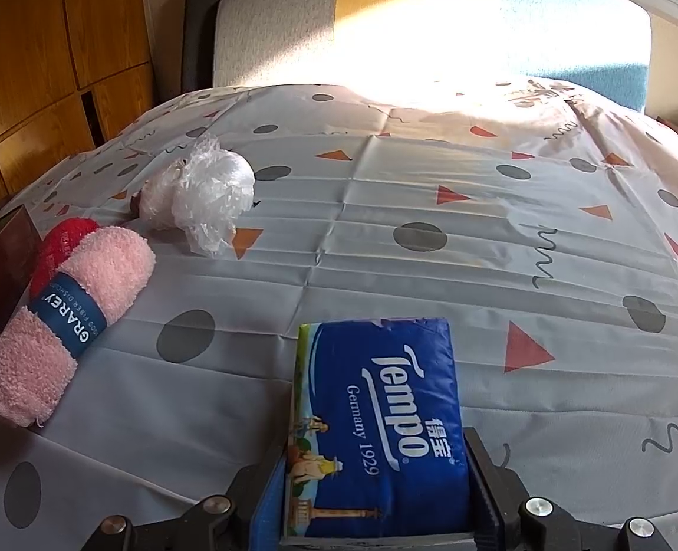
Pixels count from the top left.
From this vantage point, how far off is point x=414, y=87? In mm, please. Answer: The camera is 615 mm from point x=414, y=87.
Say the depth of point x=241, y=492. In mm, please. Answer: Looks like 78 mm.
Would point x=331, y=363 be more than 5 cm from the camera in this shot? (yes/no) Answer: yes
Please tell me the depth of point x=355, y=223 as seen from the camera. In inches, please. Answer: About 8.7 in.
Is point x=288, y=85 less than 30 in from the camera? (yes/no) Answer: yes
